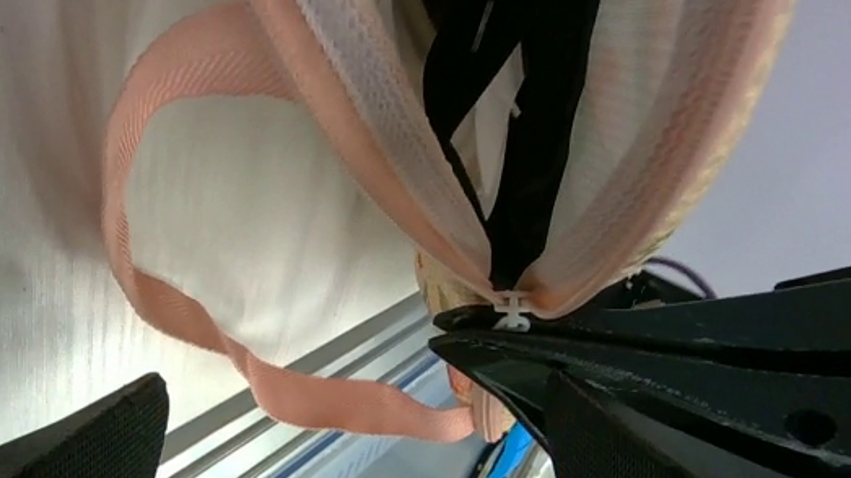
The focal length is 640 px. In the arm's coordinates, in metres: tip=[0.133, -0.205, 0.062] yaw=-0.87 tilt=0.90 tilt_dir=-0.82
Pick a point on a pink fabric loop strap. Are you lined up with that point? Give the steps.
Pink fabric loop strap: pixel (197, 47)
Where the gripper would land if it went straight down: (184, 273)
Error right in the image ~ 0.010 m
Error up in the image ~ 0.063 m
Image right, in the arm's axes = (cos(yaw), sin(yaw)) = (cos(-0.87), sin(-0.87)) = (0.645, -0.764)
Image up, in the arm's axes = (-sin(yaw), cos(yaw)) = (0.764, 0.645)
Move = error right * image right + error up * image up = 0.010 * (0.645, -0.764) + 0.063 * (0.764, 0.645) = (0.055, 0.033) m
Goal = tip + move = (0.133, -0.205) + (0.055, 0.033) = (0.188, -0.172) m
Length of the move = sqrt(0.055**2 + 0.033**2) = 0.064 m
Lined up (within 0.02 m)? 0.064 >= 0.02, so no
